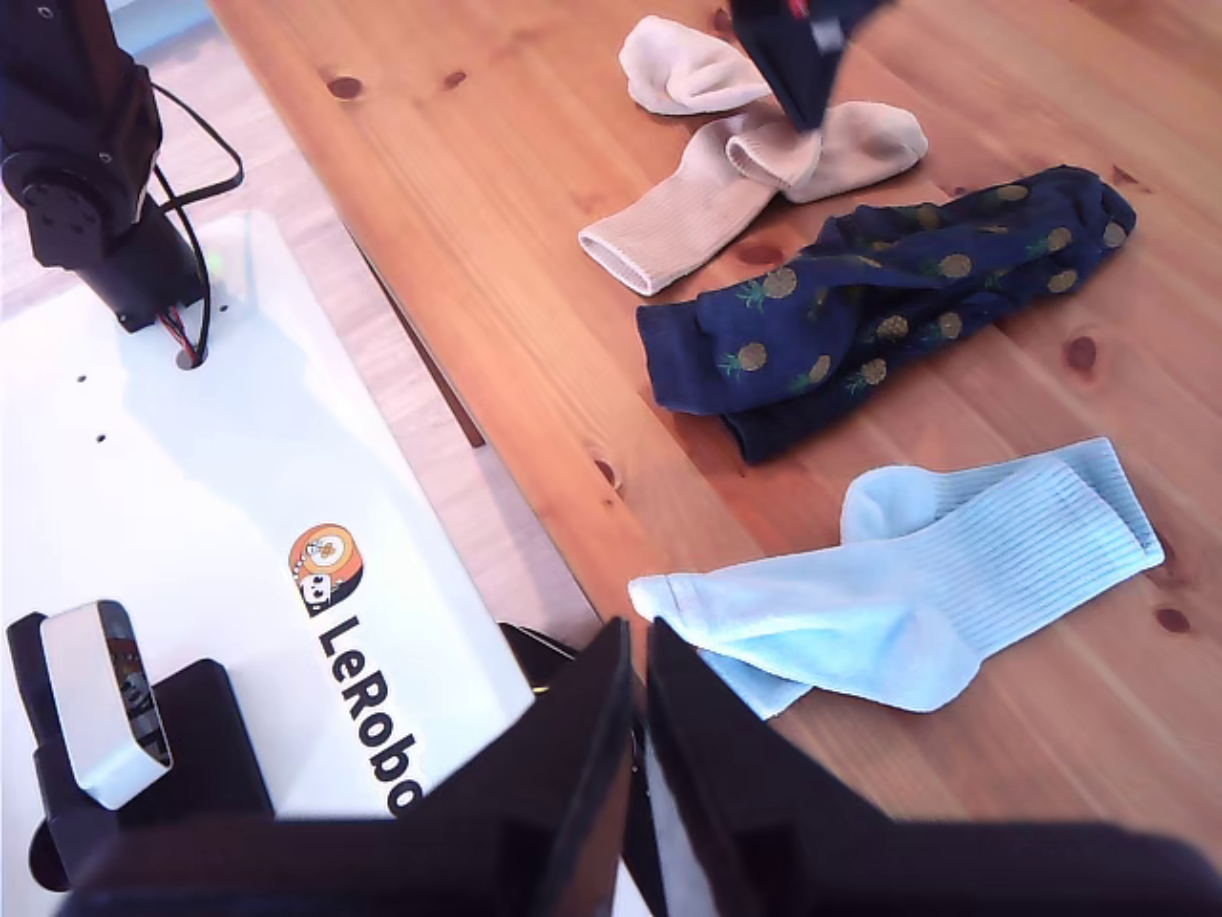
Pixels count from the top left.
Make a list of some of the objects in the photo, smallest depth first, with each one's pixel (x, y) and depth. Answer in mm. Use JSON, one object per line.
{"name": "white camera", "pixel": [111, 726], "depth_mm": 301}
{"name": "light blue sock", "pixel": [907, 621], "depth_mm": 378}
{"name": "light blue sock", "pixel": [884, 501], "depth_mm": 418}
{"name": "beige sock", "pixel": [732, 167], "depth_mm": 548}
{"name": "beige sock", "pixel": [671, 67], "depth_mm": 589}

